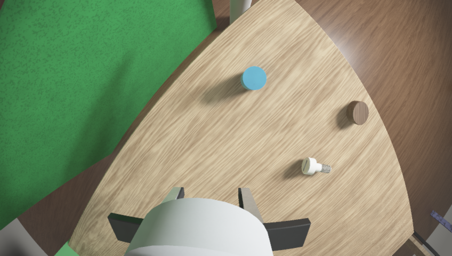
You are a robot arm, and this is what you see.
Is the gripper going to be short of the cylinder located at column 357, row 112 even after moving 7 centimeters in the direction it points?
Yes.
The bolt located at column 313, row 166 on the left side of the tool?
No.
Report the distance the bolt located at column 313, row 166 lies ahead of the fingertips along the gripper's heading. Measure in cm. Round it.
I'd say 13 centimeters.
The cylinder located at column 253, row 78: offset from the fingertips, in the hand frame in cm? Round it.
That's 5 centimeters right, 9 centimeters up and 12 centimeters forward.
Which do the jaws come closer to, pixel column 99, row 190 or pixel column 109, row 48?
The nearer one: pixel column 99, row 190.
